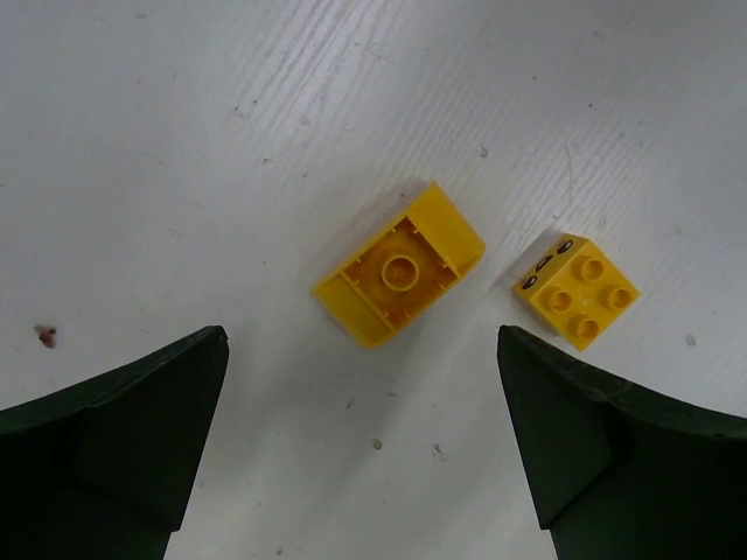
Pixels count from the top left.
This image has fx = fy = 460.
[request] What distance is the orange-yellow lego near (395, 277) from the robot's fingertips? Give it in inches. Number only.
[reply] 1
